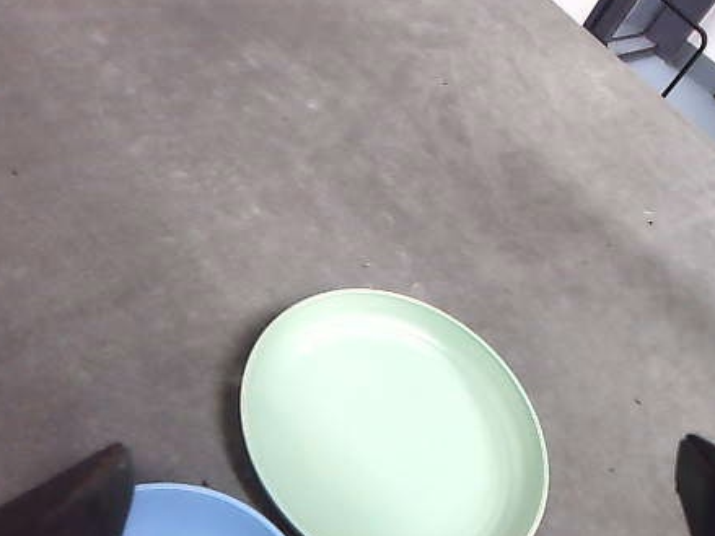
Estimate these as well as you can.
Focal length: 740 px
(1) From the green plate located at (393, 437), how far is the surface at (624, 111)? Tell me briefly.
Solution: Somewhere around 0.646 m.
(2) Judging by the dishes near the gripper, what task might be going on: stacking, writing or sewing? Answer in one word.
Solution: Stacking
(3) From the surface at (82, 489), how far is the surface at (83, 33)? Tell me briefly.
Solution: Roughly 0.583 m in a straight line.
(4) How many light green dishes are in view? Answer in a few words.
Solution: Just one
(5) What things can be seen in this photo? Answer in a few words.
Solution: Two plates, a grey surface, dark gripper tips
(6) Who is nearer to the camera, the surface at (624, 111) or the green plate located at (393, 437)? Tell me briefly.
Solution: Should be the green plate located at (393, 437).
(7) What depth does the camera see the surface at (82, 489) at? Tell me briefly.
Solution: The camera is 0.108 m from the surface at (82, 489).
